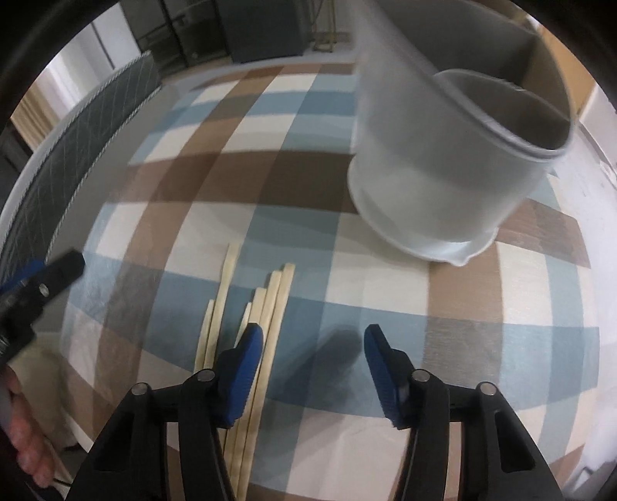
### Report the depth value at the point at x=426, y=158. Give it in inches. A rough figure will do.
3

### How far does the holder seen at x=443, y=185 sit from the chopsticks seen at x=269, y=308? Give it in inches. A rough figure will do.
4

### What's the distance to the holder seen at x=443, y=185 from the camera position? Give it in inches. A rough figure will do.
3

